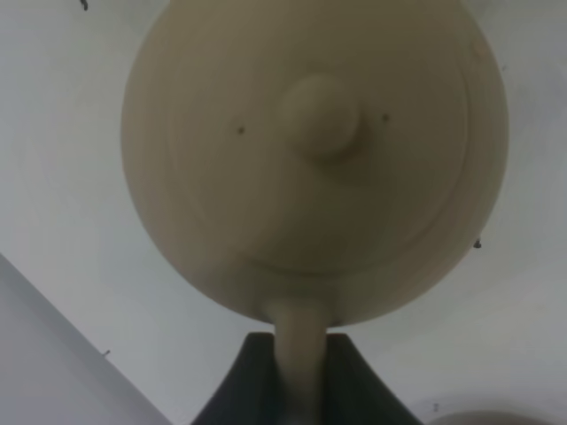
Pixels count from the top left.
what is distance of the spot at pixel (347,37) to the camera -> about 10.6 centimeters
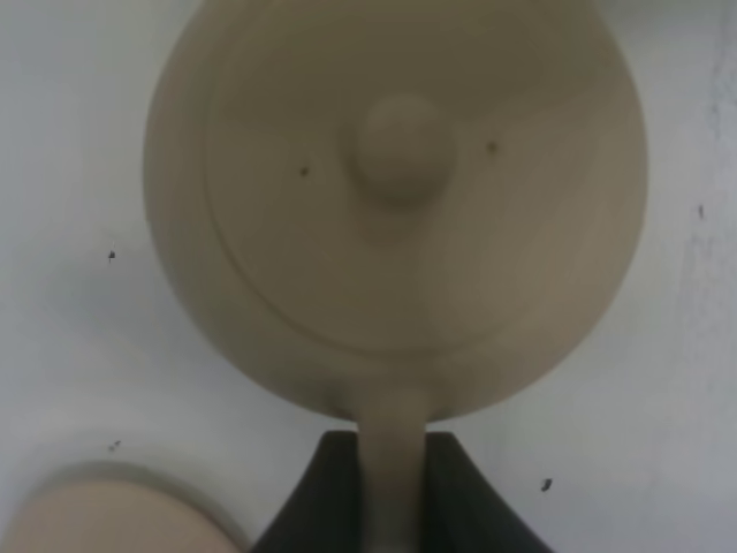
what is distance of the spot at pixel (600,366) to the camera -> about 19.5 centimeters
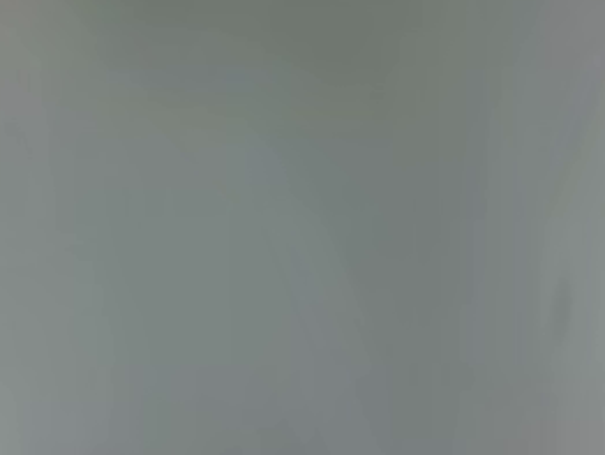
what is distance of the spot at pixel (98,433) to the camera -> about 25.9 centimeters
